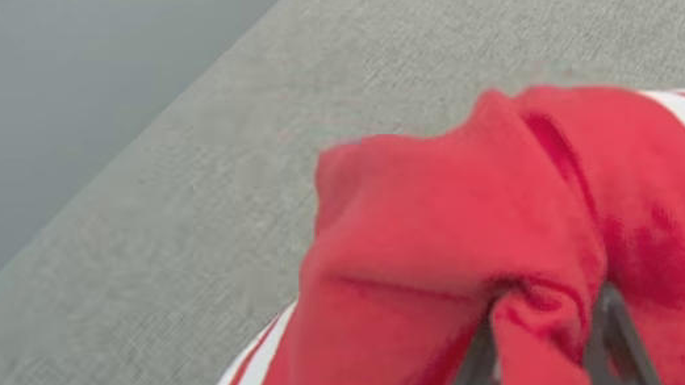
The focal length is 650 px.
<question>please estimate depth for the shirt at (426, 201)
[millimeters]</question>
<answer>94 millimeters</answer>
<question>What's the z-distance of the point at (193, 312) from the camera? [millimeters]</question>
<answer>275 millimeters</answer>
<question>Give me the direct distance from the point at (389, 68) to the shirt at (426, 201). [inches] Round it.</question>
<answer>10 inches</answer>
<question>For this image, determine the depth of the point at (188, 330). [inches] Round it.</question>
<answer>11 inches</answer>
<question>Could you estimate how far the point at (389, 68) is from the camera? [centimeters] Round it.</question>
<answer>33 centimeters</answer>
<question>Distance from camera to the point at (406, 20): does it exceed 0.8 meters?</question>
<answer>No</answer>
